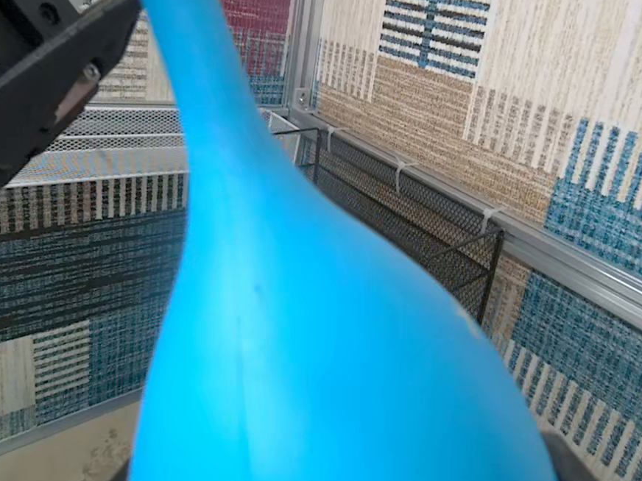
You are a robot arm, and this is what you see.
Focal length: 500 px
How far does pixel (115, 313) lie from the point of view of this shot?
Pixel (115, 313) sits about 76.5 cm away.
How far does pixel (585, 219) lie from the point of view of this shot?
Pixel (585, 219) sits about 47.8 cm away.
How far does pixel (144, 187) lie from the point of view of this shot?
Pixel (144, 187) sits about 70.6 cm away.
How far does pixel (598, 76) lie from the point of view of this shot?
Pixel (598, 76) sits about 43.5 cm away.
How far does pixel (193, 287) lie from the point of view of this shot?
Pixel (193, 287) sits about 7.3 cm away.
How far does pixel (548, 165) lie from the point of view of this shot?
Pixel (548, 165) sits about 49.3 cm away.
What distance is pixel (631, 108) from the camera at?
I'd say 42.0 cm.
